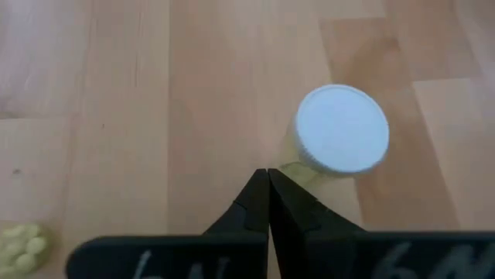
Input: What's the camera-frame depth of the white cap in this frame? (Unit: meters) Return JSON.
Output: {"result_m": 0.069}
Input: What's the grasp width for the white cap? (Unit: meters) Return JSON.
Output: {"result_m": 0.026}
